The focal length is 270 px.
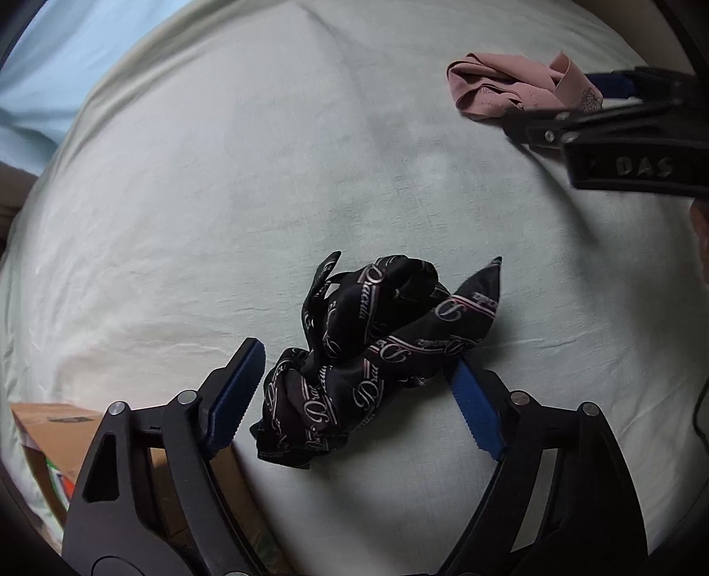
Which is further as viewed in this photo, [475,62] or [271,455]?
[475,62]

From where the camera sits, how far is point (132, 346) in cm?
13.5

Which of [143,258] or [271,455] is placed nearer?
[271,455]

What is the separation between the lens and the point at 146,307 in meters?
0.136

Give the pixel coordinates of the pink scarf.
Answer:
(509,90)

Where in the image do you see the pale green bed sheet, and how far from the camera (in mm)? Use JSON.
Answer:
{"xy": [265, 177], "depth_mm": 133}

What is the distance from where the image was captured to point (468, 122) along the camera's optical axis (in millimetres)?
118

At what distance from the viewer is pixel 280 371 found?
0.093 metres

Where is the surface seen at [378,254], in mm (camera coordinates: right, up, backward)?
(10, 8, -115)

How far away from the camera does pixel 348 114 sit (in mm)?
131

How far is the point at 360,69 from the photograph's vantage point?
0.135 m

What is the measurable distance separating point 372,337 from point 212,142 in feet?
0.520

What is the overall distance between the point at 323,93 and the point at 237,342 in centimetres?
14.7

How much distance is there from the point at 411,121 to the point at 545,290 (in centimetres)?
10.5

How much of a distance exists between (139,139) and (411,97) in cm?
23.9

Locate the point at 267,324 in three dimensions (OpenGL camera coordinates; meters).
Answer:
(-0.039, -0.023, -0.120)

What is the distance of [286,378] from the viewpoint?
0.090m

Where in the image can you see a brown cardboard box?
[58, 430]

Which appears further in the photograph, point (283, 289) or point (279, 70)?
point (279, 70)

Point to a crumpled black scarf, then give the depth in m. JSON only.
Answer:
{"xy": [377, 349], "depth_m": 0.082}

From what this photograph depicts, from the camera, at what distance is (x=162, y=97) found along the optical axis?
180mm
